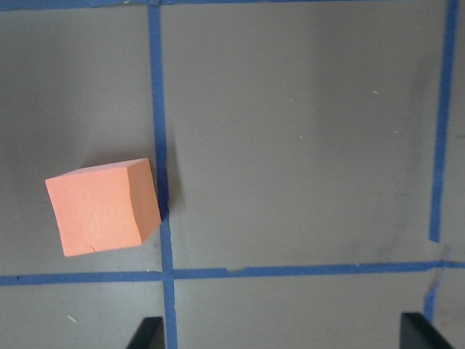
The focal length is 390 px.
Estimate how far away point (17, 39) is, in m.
0.315
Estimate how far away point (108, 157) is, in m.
0.337
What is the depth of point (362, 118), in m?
0.331
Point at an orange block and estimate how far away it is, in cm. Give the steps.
Position in the image: (105, 206)
Edge pixels: (56, 217), (156, 197)
Size in pixels = √((156 − 56)² + (217 − 197)²) = 102 px
Actual size ≈ 7.9 cm
Distance = focal length × actual size / size in pixels = 390 × 7.9 / 102 = 30.2 cm
